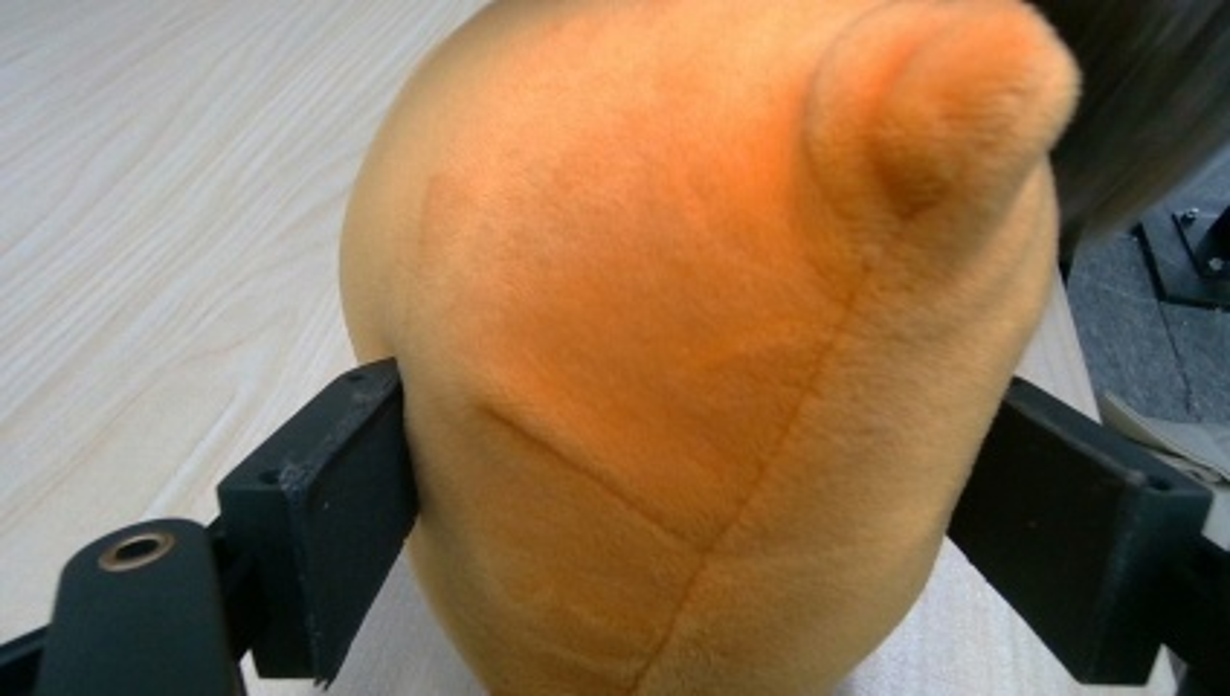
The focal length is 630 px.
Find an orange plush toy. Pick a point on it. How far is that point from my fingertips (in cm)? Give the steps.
Where the fingertips would meet: at (672, 384), depth: about 11.2 cm
Orange plush toy: at (694, 334), depth: about 5.9 cm
Ahead = object depth - fingertip depth = 5.9 - 11.2 = -5.3 cm
Right of the fingertips: about -0.3 cm
Down from the fingertips: about -0.8 cm
Distance = sqrt(ahead^2 + right^2 + down^2) = sqrt((-5.3)^2 + (-0.3)^2 + (-0.8)^2) = 5.4 cm
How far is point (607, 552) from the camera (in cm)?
6.7
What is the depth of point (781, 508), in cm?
6.1
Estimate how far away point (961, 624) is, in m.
0.128
